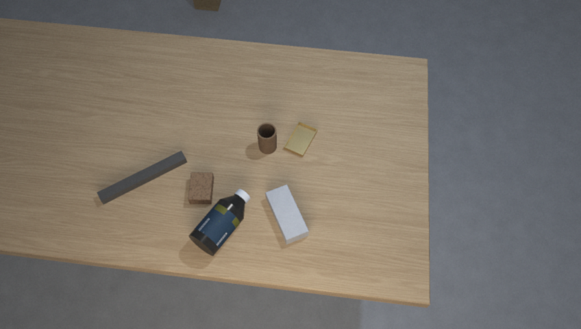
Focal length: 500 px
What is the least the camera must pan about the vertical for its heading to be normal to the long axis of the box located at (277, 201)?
67°
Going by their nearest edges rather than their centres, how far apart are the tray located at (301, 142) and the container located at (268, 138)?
15 millimetres
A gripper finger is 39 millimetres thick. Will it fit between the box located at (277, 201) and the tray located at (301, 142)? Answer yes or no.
Yes
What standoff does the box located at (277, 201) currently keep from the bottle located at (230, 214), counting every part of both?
32 millimetres
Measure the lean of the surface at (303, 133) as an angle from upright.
90°
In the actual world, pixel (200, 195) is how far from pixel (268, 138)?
177 millimetres
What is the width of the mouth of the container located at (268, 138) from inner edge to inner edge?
34 millimetres
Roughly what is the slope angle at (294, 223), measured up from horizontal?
0°
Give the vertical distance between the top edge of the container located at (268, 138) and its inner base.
56 millimetres
